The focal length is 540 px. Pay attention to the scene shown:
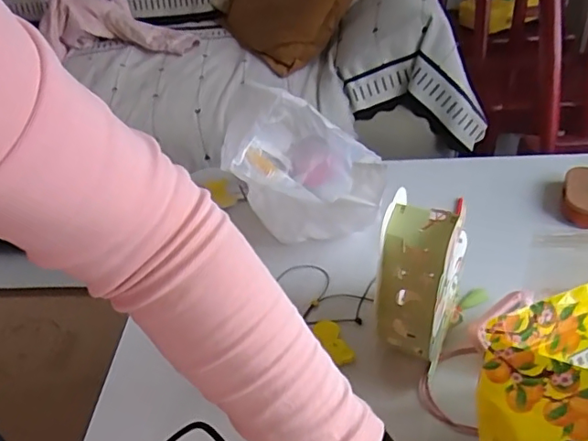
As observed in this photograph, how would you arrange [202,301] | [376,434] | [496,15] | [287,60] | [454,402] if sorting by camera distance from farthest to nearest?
[496,15] → [287,60] → [454,402] → [376,434] → [202,301]

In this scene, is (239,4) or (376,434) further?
(239,4)

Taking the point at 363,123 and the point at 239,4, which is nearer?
the point at 363,123

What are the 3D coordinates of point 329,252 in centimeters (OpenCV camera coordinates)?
(5.1, 4.5, 76.3)

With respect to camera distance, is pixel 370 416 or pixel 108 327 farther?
pixel 108 327

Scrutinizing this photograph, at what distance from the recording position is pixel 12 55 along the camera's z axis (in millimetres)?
231

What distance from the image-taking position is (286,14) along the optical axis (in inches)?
57.89

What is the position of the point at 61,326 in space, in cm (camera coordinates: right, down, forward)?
(-59.9, 27.2, 139.6)

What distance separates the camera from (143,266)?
302mm

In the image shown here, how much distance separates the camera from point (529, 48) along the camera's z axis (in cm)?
165.8

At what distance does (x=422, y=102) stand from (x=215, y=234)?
104.5 cm

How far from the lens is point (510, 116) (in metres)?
1.358

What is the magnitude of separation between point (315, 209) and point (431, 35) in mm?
715

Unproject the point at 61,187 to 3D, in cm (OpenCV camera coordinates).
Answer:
(-10.6, -1.5, 24.7)

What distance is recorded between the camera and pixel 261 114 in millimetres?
624

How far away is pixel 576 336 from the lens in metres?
0.358

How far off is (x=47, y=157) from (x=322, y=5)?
4.218 ft

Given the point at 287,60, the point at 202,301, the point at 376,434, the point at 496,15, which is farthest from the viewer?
the point at 496,15

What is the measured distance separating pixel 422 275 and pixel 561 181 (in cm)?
42.8

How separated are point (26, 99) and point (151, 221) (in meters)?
0.082

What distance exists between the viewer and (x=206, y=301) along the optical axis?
30.8cm

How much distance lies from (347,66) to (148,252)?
1.107 m

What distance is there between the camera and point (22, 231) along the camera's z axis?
0.264m
